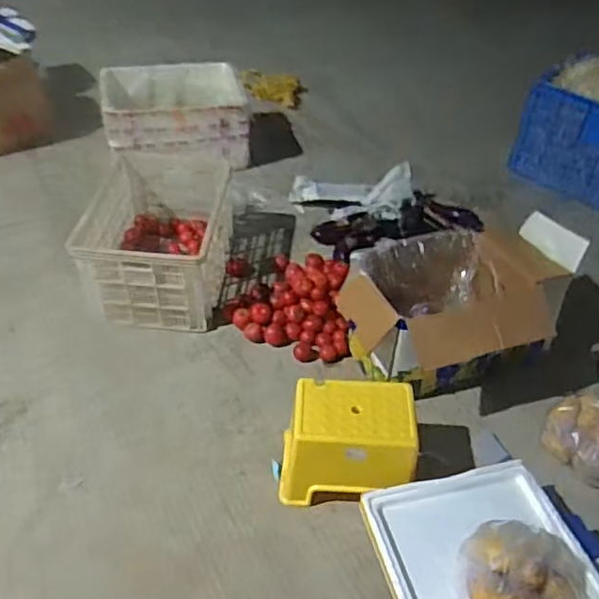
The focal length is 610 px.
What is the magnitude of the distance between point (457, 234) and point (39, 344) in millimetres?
1340

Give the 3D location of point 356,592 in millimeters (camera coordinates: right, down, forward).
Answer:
(134, 686, 1335)

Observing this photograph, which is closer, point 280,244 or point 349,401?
point 349,401

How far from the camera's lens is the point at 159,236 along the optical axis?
2439mm

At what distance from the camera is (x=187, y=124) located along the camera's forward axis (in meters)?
2.67

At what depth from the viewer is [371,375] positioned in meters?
1.81

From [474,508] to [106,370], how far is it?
1.14 m

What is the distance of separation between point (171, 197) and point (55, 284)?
57.3 centimetres

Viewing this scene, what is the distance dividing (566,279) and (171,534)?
52.76 inches

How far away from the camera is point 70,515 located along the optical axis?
149.6 centimetres

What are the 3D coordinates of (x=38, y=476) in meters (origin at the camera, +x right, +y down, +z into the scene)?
(-0.695, 0.474, 1.567)

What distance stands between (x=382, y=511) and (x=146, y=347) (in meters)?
0.96

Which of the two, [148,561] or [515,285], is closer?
[148,561]

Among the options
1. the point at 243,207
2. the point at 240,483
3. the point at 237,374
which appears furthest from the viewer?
the point at 243,207

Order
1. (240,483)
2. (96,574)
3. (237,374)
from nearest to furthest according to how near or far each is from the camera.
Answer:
(96,574) < (240,483) < (237,374)

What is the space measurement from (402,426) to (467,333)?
1.426ft

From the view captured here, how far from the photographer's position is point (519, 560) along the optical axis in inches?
44.00

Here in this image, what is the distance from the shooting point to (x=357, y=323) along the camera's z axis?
177.1cm

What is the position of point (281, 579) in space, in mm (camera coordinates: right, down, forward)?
(-42, 662, 1352)

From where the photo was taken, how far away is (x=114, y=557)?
55.78 inches

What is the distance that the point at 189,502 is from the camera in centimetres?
153.0

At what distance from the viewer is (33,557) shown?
140.2cm

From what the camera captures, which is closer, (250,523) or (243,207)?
(250,523)
